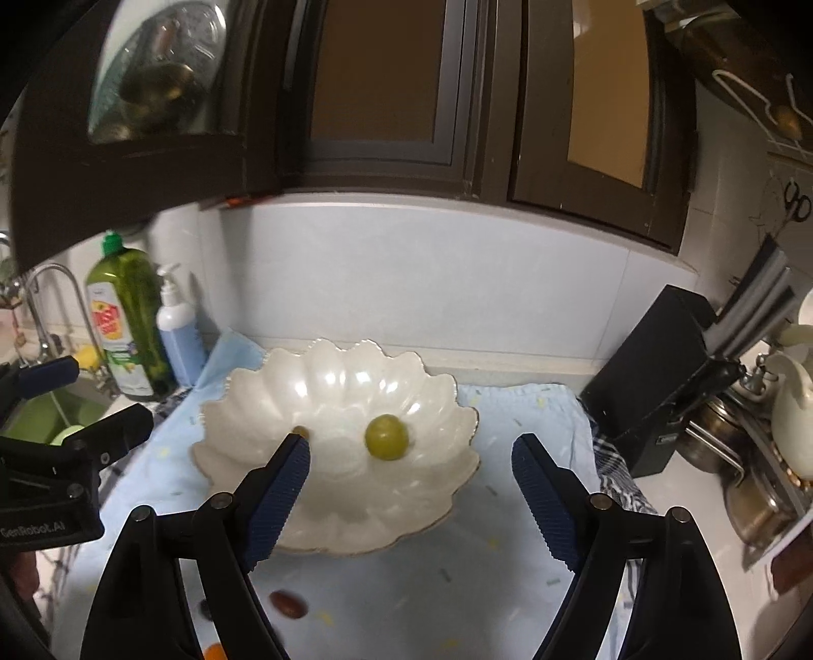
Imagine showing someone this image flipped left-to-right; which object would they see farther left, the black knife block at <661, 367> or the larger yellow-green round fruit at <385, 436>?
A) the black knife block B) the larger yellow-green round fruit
A
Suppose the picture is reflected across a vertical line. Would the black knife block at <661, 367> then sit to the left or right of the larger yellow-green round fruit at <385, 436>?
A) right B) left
B
